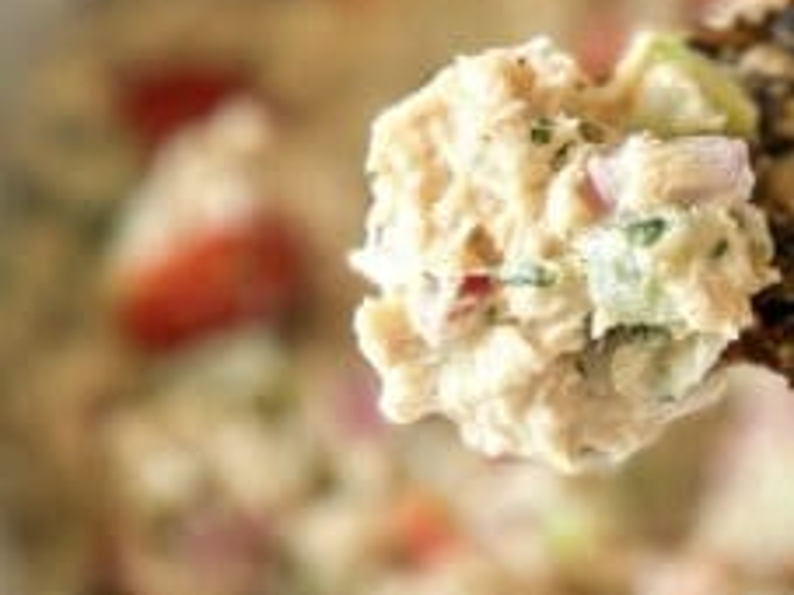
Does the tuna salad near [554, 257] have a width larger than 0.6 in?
Yes

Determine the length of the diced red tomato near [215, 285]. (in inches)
1 in

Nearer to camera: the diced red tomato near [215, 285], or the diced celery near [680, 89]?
The diced celery

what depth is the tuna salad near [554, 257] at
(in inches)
13 in

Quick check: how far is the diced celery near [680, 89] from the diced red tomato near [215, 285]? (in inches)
5 in

